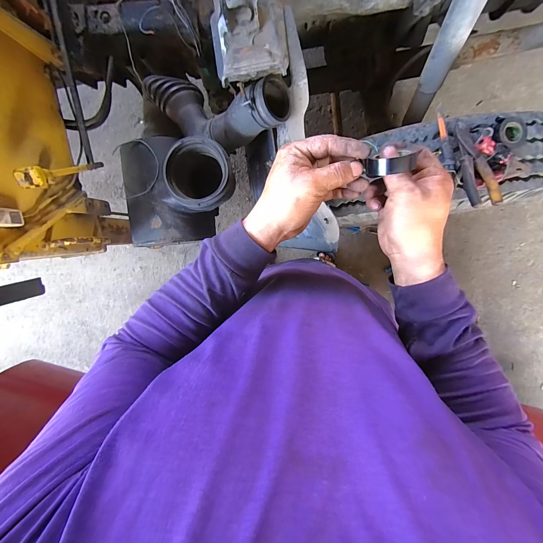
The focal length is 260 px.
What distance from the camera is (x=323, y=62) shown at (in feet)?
2.48

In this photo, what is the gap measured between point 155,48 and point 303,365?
0.86 meters

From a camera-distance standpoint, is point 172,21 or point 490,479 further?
point 172,21

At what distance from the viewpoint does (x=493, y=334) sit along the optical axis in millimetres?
1234

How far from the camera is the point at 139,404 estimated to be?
0.694ft

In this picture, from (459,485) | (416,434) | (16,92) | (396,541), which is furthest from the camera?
(16,92)

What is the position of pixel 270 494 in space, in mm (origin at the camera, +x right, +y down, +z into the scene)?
(0, 132, 155)

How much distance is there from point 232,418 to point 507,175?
0.63 metres

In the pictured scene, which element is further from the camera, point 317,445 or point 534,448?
point 534,448

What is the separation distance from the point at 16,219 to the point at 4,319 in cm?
121.0

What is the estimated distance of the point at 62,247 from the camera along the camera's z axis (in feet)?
1.85

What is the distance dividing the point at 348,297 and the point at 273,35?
0.42m

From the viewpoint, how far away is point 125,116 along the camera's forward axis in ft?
4.07

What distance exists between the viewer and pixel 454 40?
558mm

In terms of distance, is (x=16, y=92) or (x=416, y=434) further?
(x=16, y=92)

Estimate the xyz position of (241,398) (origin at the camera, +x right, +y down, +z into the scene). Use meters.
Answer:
(-0.023, 0.097, 0.200)

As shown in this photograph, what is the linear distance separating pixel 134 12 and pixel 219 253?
739mm

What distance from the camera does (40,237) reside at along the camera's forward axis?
50.5cm

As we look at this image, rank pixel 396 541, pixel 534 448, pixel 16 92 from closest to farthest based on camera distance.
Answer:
pixel 396 541
pixel 534 448
pixel 16 92

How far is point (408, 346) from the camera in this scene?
1.061 ft

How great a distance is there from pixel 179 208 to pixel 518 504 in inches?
28.30

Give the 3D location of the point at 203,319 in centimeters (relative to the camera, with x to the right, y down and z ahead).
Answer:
(-8.3, 5.9, 32.2)

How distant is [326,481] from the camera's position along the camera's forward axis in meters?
0.17
